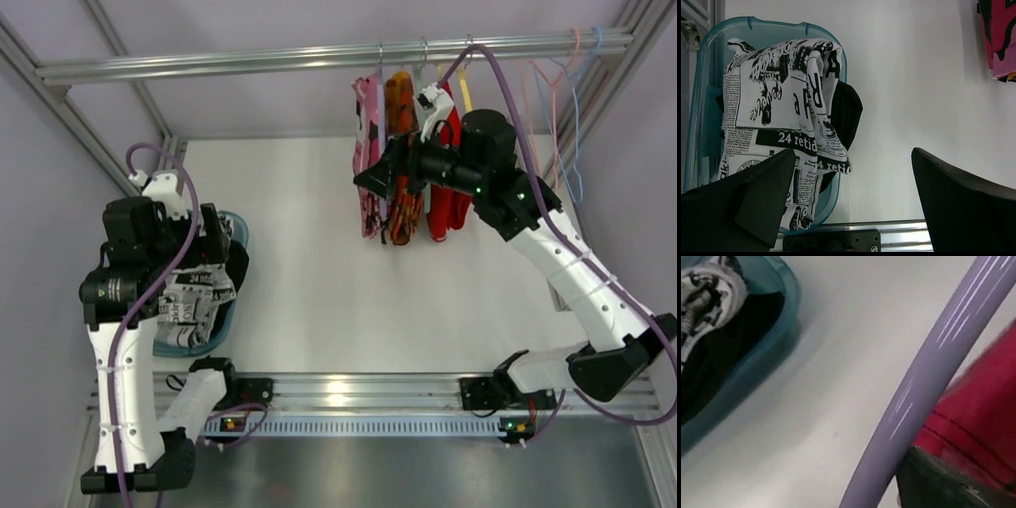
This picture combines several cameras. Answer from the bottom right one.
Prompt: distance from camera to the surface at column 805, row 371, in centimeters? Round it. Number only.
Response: 62

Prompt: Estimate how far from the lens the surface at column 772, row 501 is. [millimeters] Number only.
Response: 557

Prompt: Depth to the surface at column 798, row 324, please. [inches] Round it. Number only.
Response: 26

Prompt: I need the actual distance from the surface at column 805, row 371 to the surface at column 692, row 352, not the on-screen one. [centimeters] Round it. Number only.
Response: 16

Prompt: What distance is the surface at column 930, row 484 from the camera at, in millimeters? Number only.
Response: 125

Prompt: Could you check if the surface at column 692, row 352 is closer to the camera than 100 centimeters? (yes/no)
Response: Yes.

